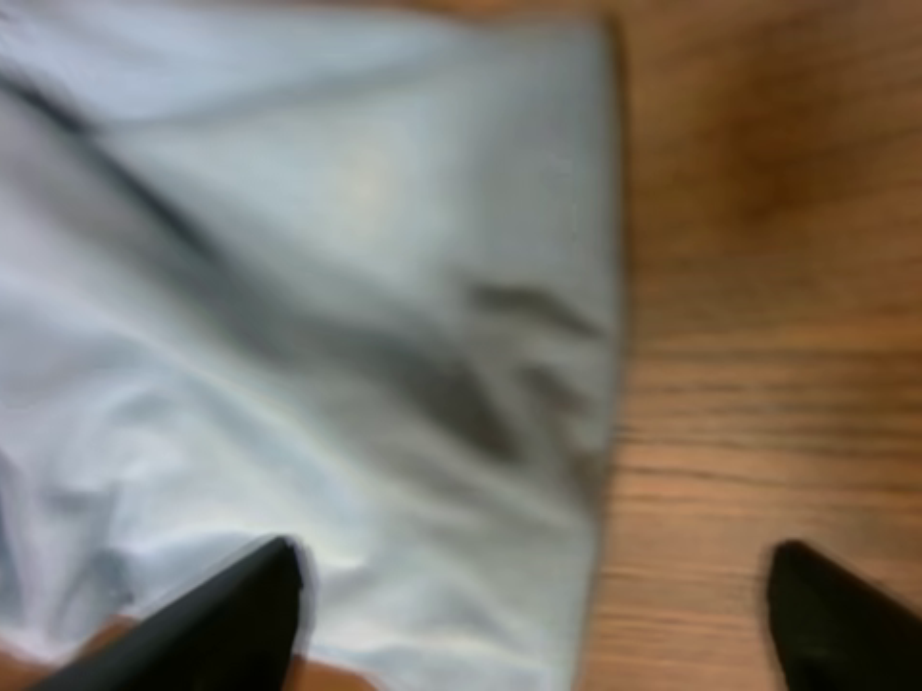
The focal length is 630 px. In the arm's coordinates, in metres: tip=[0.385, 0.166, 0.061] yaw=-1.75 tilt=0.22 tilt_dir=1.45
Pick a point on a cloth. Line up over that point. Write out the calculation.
Cloth: at (273, 200)
Going straight down, the gripper lands at: (593, 374)
Error right in the image ≈ -0.081 m
Error up in the image ≈ 0.038 m
Image right, in the arm's axes = (cos(yaw), sin(yaw)) = (cos(-1.75), sin(-1.75)) = (-0.178, -0.984)
Image up, in the arm's axes = (-sin(yaw), cos(yaw)) = (0.984, -0.178)
Move = error right * image right + error up * image up = -0.081 * (-0.178, -0.984) + 0.038 * (0.984, -0.178) = (0.052, 0.073) m
Goal = tip + move = (0.385, 0.166) + (0.052, 0.073) = (0.437, 0.239) m
Distance to move = sqrt(0.052^2 + 0.073^2) = 0.090 m
Lined up before the move (within 0.02 m)? 0.090 >= 0.02, so no
